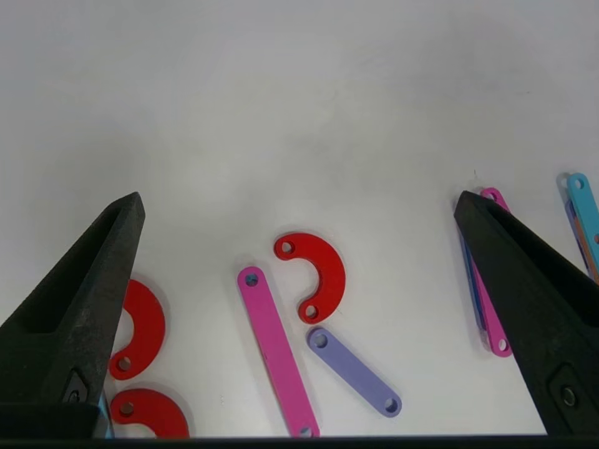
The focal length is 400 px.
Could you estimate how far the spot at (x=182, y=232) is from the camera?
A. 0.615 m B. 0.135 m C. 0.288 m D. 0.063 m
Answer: C
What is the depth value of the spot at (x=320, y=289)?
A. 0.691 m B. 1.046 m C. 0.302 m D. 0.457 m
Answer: C
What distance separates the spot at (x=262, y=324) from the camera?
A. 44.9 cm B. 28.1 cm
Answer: B
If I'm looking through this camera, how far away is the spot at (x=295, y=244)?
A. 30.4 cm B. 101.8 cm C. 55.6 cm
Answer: A
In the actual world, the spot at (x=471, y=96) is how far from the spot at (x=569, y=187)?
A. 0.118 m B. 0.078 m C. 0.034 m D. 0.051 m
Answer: A
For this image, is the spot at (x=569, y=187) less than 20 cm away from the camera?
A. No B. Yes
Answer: A
